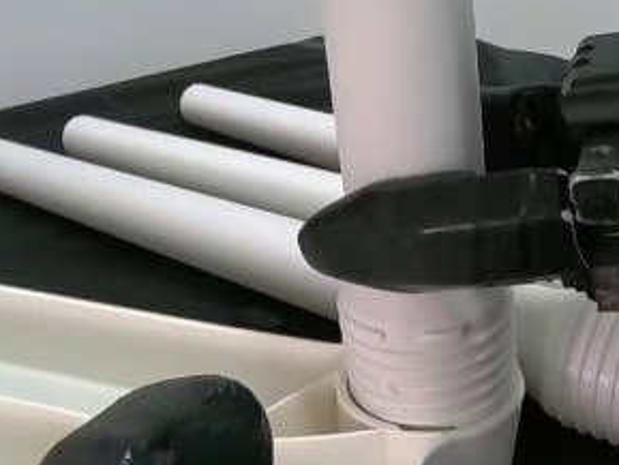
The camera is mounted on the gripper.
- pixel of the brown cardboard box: Not in this picture.
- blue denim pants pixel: Not in the image.
